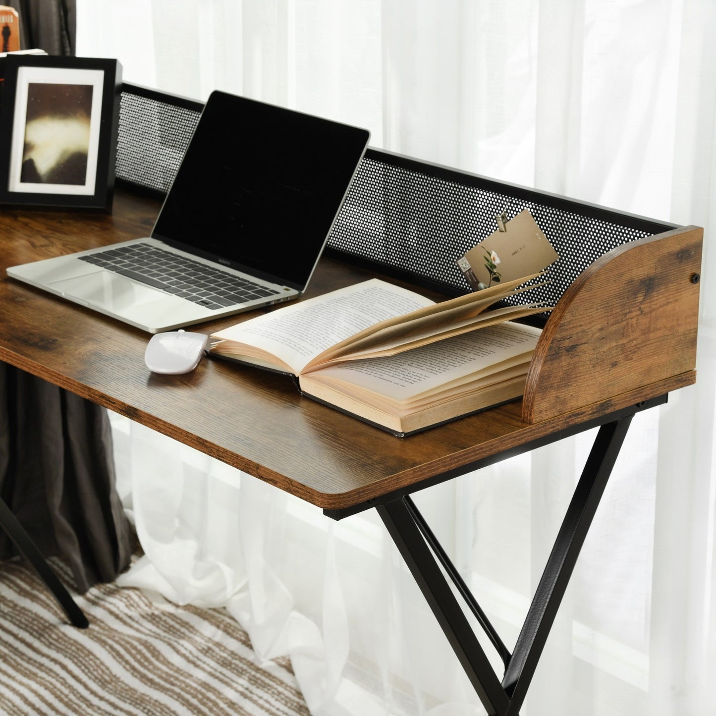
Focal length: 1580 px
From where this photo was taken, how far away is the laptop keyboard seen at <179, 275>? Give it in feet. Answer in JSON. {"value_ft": 5.4}
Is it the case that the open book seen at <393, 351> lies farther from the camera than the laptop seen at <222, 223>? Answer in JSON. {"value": false}
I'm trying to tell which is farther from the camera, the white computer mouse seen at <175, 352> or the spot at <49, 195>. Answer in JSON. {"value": "spot at <49, 195>"}
